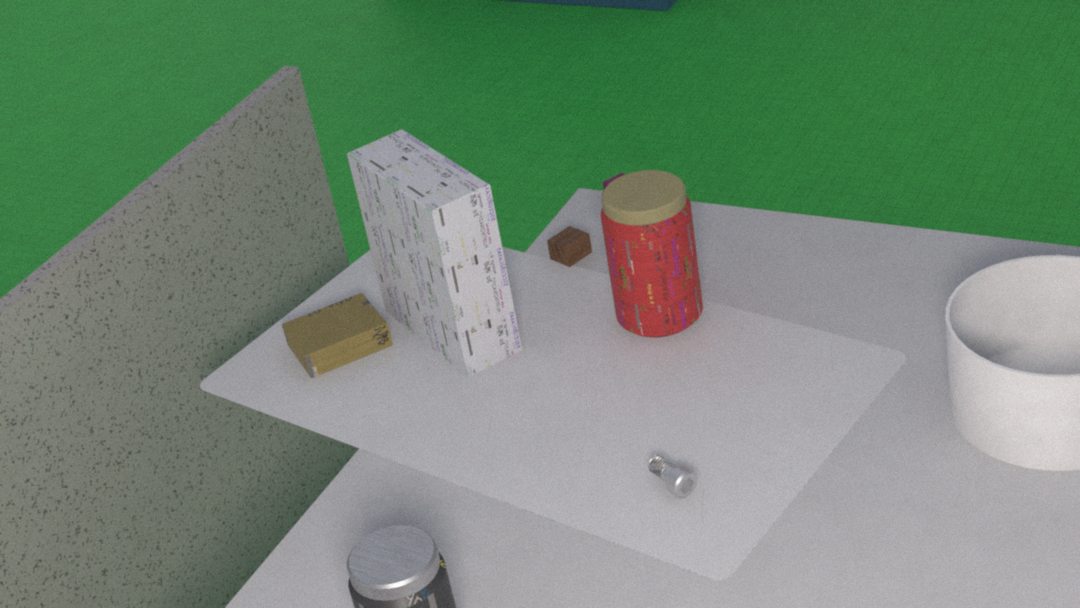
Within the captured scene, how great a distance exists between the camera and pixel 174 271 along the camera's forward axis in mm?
1759

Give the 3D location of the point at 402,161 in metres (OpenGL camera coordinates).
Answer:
(-0.127, 0.131, -1.523)

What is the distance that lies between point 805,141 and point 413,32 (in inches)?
48.86

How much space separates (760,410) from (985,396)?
0.205 m

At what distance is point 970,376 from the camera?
1316 millimetres

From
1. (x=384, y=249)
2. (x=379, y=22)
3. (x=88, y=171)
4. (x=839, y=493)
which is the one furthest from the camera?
(x=379, y=22)

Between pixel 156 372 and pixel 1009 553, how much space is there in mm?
921

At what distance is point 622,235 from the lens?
58.50 inches

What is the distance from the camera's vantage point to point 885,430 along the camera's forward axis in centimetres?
138.8

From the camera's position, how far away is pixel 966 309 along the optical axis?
1.394m

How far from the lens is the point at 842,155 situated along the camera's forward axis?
3.441m

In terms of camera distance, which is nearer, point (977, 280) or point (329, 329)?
point (977, 280)

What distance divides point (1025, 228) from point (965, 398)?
6.160ft

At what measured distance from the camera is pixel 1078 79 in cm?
355.3

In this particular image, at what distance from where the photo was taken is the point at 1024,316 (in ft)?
4.681

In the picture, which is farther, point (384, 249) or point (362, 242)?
point (362, 242)

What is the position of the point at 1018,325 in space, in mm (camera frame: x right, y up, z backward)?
(413, -18, -1431)

